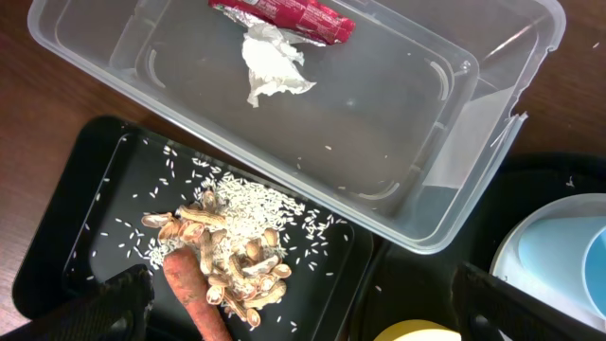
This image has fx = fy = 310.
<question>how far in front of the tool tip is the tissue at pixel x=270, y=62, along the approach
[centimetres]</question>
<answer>20.4 centimetres</answer>
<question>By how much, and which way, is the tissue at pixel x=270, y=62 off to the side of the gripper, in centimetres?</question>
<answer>Left: 2.8 centimetres</answer>
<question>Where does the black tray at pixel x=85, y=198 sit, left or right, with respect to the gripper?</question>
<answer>Left</answer>
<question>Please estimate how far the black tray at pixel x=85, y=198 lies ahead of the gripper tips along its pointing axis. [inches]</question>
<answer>7.2 inches</answer>
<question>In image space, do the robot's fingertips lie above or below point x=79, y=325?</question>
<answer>Above</answer>
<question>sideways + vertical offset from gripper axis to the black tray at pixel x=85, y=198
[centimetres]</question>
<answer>Left: 21.0 centimetres and down: 8.1 centimetres</answer>
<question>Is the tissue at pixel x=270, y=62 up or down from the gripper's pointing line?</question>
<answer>Up</answer>
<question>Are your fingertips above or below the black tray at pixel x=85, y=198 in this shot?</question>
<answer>Below</answer>
